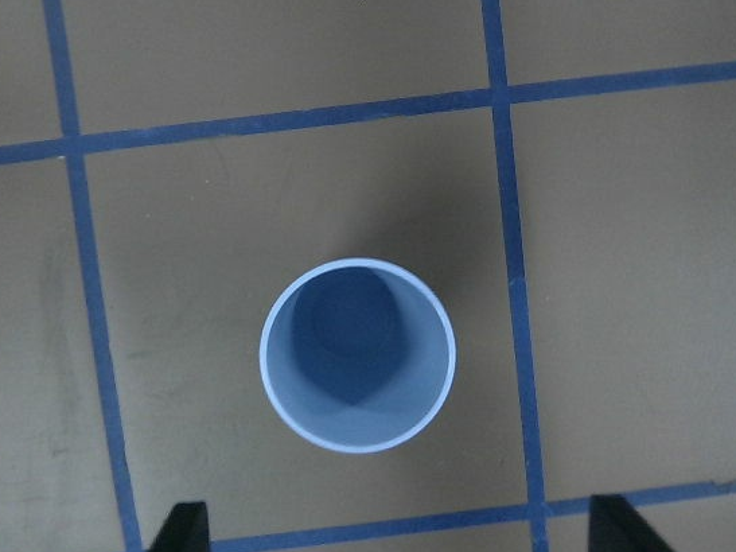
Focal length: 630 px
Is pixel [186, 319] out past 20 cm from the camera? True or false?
True.
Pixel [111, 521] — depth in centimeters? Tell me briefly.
Around 35.7 cm.
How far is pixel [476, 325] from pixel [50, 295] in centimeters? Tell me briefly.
Estimated: 24.0 cm.
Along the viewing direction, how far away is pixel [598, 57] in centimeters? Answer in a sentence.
The camera is 34.7 cm from pixel [598, 57].
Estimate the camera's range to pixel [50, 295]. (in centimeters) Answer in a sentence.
I'd say 34.4 cm.
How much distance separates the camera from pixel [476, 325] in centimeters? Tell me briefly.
About 35.8 cm.
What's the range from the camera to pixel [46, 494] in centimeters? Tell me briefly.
About 35.4 cm.
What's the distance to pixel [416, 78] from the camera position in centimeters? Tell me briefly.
About 34.4 cm.
